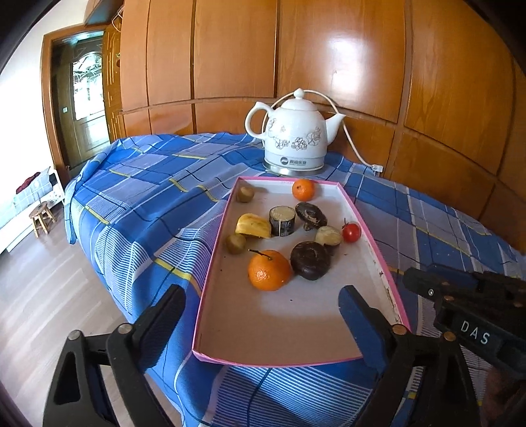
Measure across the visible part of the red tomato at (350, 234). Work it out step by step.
Physical size ≈ 2.7 cm
Endpoints: (350, 243), (352, 222)
Apparent size = √((352 − 350)² + (243 − 222)²) = 21 px
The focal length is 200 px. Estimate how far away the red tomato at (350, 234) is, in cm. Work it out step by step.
Depth = focal length × physical size / apparent size = 200 × 2.7 / 21 = 25.7 cm
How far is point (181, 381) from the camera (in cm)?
11.9
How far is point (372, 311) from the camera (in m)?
0.08
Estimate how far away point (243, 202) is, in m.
0.33
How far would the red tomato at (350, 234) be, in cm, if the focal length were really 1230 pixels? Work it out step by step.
Depth = focal length × physical size / apparent size = 1230 × 2.7 / 21 = 158.1 cm
